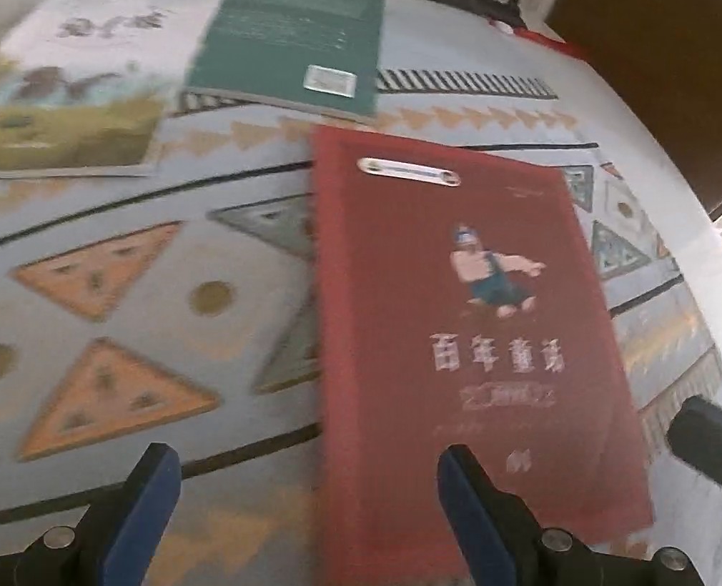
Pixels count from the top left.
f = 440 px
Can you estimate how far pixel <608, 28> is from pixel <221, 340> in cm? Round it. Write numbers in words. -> Fifty-seven centimetres.
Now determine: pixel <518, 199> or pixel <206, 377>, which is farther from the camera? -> Pixel <518, 199>.
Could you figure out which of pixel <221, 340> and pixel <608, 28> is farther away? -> Pixel <608, 28>.
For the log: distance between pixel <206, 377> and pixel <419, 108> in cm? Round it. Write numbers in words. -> Twenty-one centimetres.
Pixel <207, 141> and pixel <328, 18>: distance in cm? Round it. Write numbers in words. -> Eighteen centimetres.
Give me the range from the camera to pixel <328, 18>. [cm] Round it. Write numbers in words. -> Thirty centimetres.
